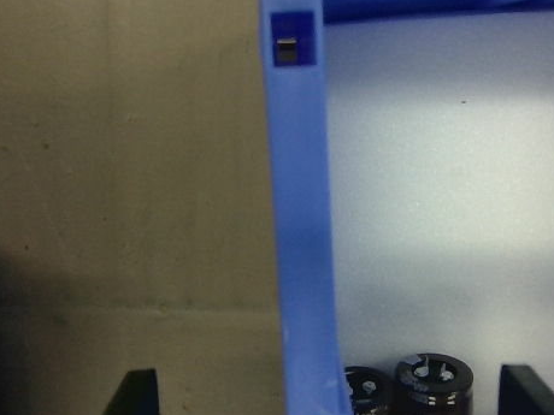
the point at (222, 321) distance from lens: 0.258 m.
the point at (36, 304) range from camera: 0.256 m.
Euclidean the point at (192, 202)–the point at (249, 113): 0.047 m.
